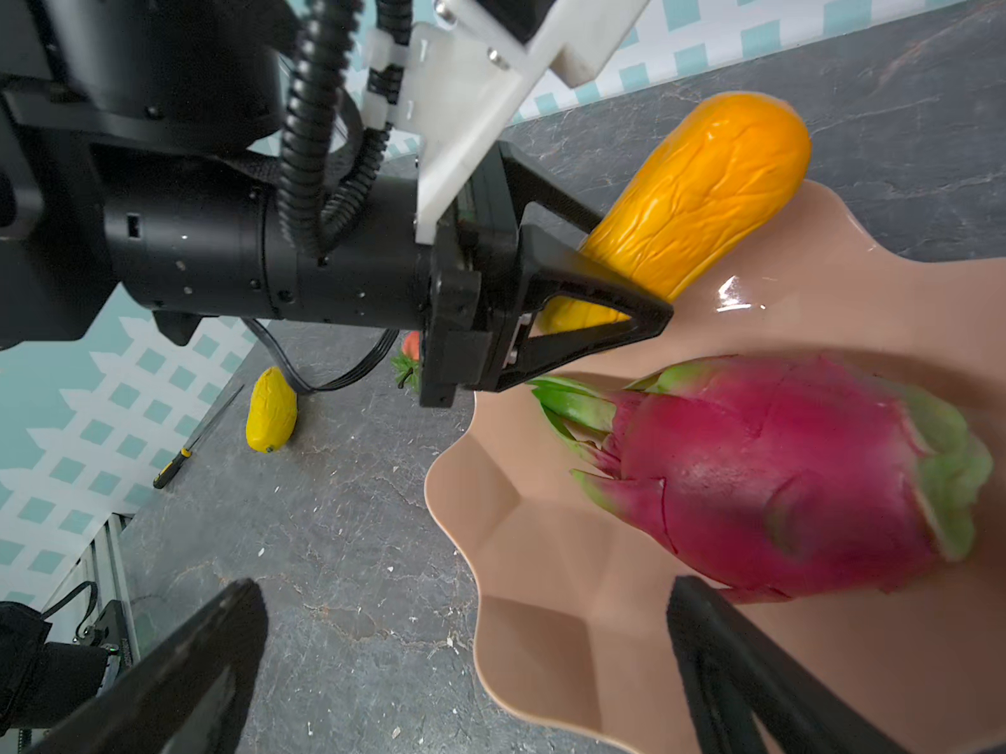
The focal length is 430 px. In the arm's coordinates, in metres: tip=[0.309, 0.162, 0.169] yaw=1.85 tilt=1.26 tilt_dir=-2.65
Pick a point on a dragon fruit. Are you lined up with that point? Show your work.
Dragon fruit: at (802, 473)
Going straight down, the gripper lands at: (623, 677)
Error right in the picture ≈ 0.081 m
Error up in the picture ≈ 0.040 m
Picture right, in the arm's axes = (cos(yaw), sin(yaw)) = (cos(1.85), sin(1.85)) = (-0.276, 0.961)
Picture up, in the arm's axes = (-sin(yaw), cos(yaw)) = (-0.961, -0.276)
Move = error right · picture right + error up · picture up = 0.081 · (-0.276, 0.961) + 0.040 · (-0.961, -0.276) = (-0.061, 0.067) m
New position = tip + move = (0.309, 0.162) + (-0.061, 0.067) = (0.248, 0.229) m
Distance to move = √((-0.061)² + 0.067²) = 0.091 m
Lined up (within 0.02 m)? 0.091 ≥ 0.02, so no
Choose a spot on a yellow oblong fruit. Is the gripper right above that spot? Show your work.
Yellow oblong fruit: at (721, 176)
Going straight down, the gripper lands at: (623, 677)
Error right in the picture ≈ 0.097 m
Error up in the picture ≈ 0.128 m
Picture right, in the arm's axes = (cos(yaw), sin(yaw)) = (cos(1.85), sin(1.85)) = (-0.276, 0.961)
Picture up, in the arm's axes = (-sin(yaw), cos(yaw)) = (-0.961, -0.276)
Move = error right · picture right + error up · picture up = 0.097 · (-0.276, 0.961) + 0.128 · (-0.961, -0.276) = (-0.150, 0.058) m
New position = tip + move = (0.309, 0.162) + (-0.150, 0.058) = (0.159, 0.220) m
Distance to move = √((-0.150)² + 0.058²) = 0.161 m
Lined up (within 0.02 m)? 0.161 ≥ 0.02, so no
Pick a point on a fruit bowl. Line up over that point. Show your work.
Fruit bowl: at (954, 658)
Going straight down, the gripper lands at: (623, 677)
Error right in the picture ≈ 0.098 m
Error up in the picture ≈ -0.003 m
Picture right, in the arm's axes = (cos(yaw), sin(yaw)) = (cos(1.85), sin(1.85)) = (-0.276, 0.961)
Picture up, in the arm's axes = (-sin(yaw), cos(yaw)) = (-0.961, -0.276)
Move = error right · picture right + error up · picture up = 0.098 · (-0.276, 0.961) + (-0.003) · (-0.961, -0.276) = (-0.024, 0.095) m
New position = tip + move = (0.309, 0.162) + (-0.024, 0.095) = (0.285, 0.257) m
Distance to move = √((-0.024)² + 0.095²) = 0.098 m
Lined up already (within 0.02 m)? 0.098 ≥ 0.02, so no
